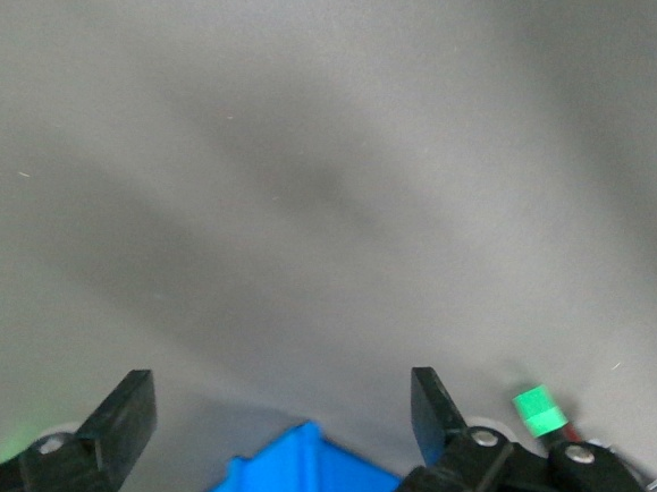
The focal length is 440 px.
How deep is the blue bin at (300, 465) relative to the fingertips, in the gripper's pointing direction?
About 309 millimeters.

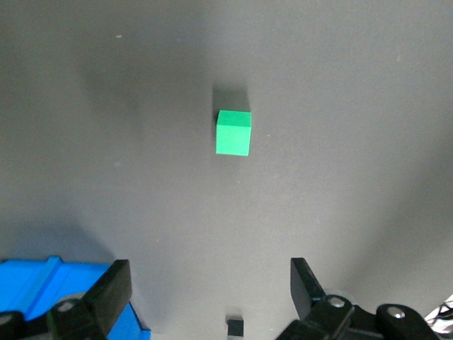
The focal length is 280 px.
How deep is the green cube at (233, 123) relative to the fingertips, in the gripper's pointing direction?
About 122 millimeters.

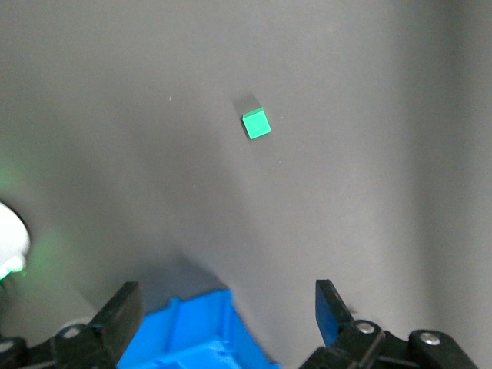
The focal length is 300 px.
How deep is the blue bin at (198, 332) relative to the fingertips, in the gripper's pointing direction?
About 364 millimeters.

